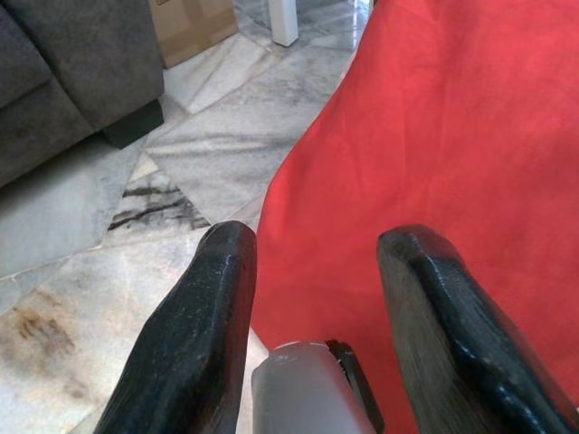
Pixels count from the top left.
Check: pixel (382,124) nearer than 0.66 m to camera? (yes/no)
yes
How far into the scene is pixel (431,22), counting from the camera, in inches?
11.2 in
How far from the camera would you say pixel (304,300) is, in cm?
40.8 cm
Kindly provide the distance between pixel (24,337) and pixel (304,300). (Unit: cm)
52.2 cm
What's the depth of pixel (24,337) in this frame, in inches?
24.3 in
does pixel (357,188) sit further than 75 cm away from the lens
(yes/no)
no
